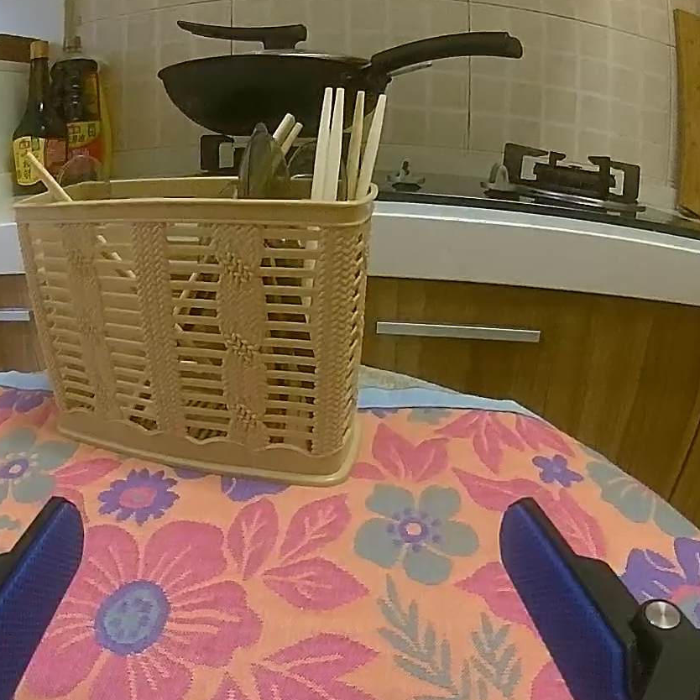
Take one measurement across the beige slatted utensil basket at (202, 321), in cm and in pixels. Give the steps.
Physical span ≈ 16.1 cm
Opposite edges: (177, 463), (195, 178)
Span in the image = √((195 - 177)² + (463 - 178)²) = 286 px
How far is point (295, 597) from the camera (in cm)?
19.8
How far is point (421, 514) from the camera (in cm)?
24.2
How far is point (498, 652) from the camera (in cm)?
16.6
